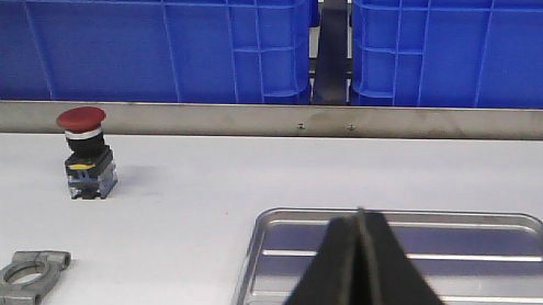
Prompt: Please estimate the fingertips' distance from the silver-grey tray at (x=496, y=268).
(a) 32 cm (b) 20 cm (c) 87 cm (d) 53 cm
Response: a

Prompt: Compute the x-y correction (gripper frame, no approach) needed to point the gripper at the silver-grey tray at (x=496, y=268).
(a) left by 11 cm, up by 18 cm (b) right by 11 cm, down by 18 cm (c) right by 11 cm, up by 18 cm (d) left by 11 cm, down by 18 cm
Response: b

